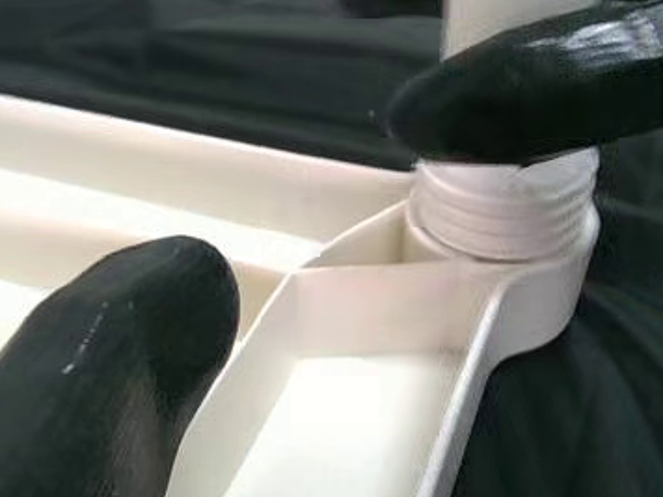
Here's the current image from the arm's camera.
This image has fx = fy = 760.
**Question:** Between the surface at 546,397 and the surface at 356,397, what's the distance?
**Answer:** 1.9 inches.

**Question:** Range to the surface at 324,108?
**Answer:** 12.1 inches.

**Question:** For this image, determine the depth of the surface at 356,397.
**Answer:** 7.0 inches.

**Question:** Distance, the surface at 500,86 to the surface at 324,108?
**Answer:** 6.8 inches.

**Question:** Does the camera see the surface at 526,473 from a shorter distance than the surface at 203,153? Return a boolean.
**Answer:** True

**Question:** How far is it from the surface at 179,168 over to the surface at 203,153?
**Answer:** 0.4 inches.

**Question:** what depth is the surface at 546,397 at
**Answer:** 7.3 inches.

